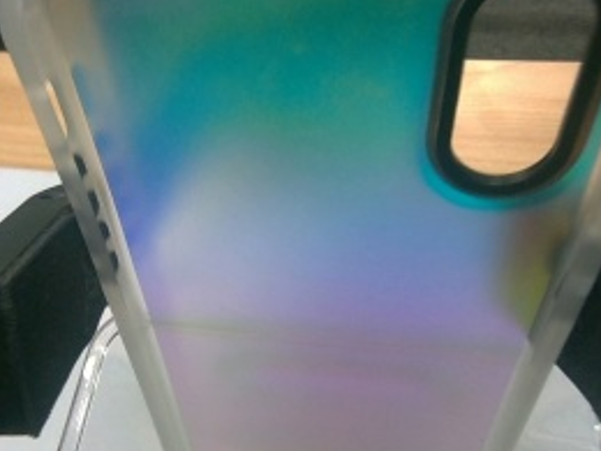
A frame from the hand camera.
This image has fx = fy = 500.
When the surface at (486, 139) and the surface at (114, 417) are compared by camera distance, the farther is the surface at (486, 139).
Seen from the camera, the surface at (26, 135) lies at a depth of 27 cm.
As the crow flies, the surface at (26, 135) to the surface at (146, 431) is 19 cm.
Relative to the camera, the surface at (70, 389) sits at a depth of 17 cm.
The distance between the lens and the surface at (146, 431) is 16 cm.
